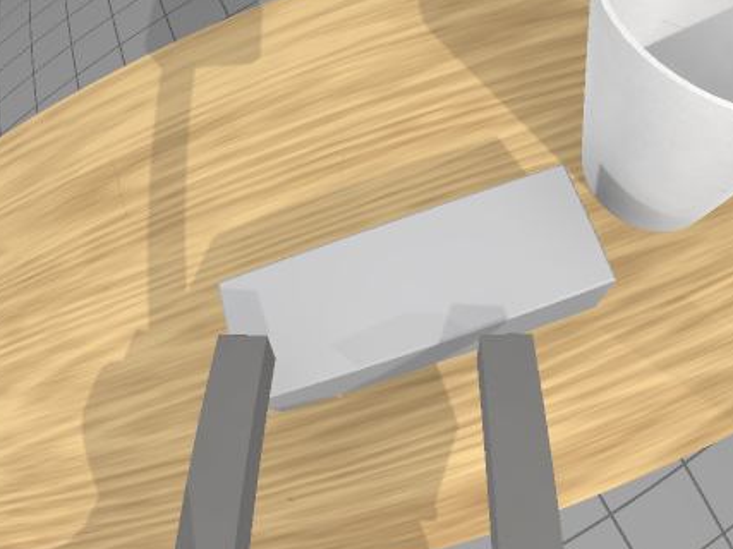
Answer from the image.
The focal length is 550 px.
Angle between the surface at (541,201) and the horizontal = 0°
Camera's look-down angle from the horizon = 69°
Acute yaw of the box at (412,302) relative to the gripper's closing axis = 17°
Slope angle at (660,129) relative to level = 85°
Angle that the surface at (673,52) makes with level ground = 84°
